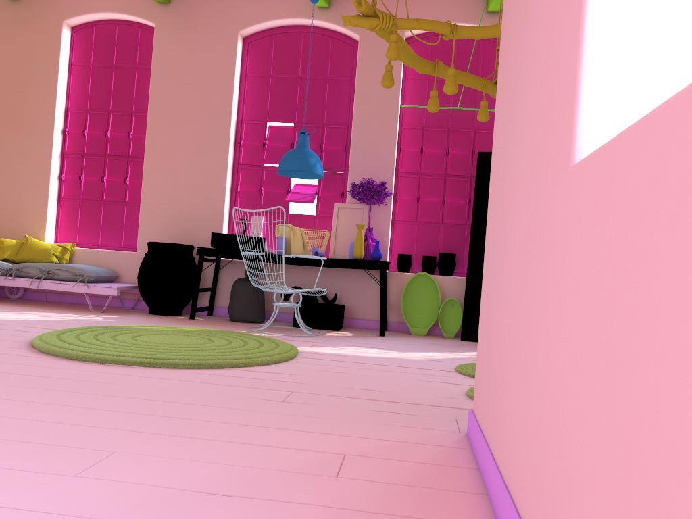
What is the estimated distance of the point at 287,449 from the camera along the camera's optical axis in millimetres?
2213

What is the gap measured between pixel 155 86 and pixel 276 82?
1513mm

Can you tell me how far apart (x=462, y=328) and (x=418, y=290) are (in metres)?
0.71

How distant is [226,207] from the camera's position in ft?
24.4

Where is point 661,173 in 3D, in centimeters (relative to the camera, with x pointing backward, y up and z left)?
(-76, 12, -40)

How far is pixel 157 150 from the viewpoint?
295 inches

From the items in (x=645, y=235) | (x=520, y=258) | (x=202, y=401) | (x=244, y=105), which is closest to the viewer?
(x=645, y=235)

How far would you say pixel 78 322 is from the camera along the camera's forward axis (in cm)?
559

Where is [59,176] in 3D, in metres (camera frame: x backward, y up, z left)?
(-7.85, 1.18, 3.75)

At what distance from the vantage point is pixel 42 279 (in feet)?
22.7

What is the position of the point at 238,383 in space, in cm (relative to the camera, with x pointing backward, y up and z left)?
(-335, -65, 60)

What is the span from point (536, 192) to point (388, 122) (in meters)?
5.83

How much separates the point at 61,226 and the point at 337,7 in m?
4.50

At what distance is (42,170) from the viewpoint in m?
7.67

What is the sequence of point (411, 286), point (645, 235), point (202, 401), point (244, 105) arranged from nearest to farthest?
1. point (645, 235)
2. point (202, 401)
3. point (411, 286)
4. point (244, 105)

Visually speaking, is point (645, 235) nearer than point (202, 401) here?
Yes

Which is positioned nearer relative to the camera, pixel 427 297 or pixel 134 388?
pixel 134 388

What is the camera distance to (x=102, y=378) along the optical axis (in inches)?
126

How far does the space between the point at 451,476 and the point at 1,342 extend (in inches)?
136

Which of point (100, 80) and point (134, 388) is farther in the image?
point (100, 80)

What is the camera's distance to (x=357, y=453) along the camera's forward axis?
2.22 m

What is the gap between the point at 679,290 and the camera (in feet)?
2.25

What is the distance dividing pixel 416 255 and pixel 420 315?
772 mm
